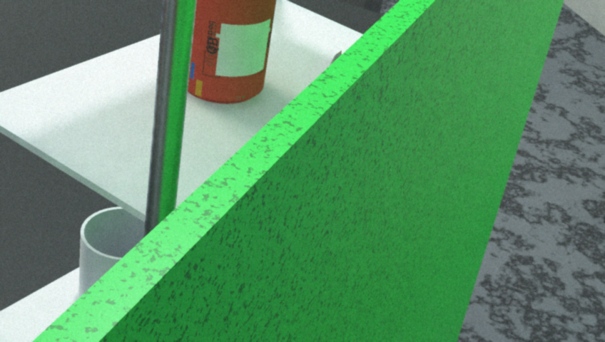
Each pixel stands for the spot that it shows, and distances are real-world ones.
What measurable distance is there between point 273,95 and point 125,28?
2.264 feet

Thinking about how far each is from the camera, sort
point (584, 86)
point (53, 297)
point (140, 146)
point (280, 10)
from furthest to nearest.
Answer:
point (584, 86) → point (280, 10) → point (53, 297) → point (140, 146)

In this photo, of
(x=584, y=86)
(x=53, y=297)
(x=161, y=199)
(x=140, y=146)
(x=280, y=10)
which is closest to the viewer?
(x=161, y=199)

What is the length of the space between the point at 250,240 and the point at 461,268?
110.6cm

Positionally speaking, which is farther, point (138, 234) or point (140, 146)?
point (138, 234)

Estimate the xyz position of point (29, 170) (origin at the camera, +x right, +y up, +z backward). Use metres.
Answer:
(-0.322, 0.000, -1.175)

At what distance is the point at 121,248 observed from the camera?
3.354 feet

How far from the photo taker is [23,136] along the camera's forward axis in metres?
0.783

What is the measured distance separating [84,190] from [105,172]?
1.357ft

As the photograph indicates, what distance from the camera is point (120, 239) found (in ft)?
3.332

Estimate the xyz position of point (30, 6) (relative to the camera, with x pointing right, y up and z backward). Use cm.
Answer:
(-42.2, 25.5, -154.4)

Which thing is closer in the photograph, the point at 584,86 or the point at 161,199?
the point at 161,199

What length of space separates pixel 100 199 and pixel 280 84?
1.085 ft

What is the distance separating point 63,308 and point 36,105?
0.242 m

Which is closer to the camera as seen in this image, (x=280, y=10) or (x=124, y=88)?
(x=124, y=88)

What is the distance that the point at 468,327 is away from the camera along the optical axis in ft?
7.928

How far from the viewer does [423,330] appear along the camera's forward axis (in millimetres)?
1362

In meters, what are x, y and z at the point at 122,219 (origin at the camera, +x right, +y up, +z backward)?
(-0.181, -0.048, -1.002)

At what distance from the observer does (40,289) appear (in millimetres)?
994

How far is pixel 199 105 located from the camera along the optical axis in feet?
2.840

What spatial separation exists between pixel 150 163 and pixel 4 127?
174 millimetres

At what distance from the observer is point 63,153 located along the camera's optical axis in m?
0.772

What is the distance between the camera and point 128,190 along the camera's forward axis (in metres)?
0.743
